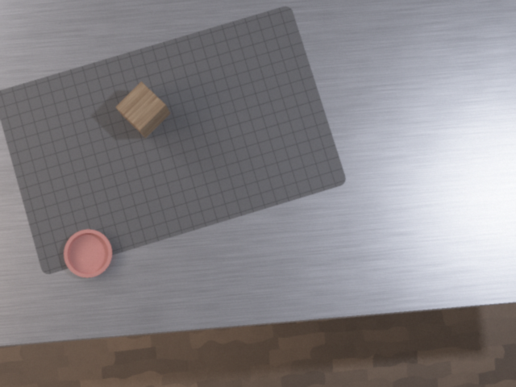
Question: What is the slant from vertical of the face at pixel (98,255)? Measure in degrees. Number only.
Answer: 90

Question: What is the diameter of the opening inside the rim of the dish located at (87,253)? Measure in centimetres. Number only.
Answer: 5.2

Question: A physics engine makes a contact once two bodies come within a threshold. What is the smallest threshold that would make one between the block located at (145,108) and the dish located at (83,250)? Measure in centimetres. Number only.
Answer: 13.5

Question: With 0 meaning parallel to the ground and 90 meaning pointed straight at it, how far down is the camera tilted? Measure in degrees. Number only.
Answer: 84

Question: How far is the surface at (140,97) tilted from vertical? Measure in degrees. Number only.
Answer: 90

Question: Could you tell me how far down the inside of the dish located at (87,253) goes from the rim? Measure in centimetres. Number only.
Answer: 0.8

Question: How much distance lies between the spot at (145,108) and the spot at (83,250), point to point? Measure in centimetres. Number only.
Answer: 19.9

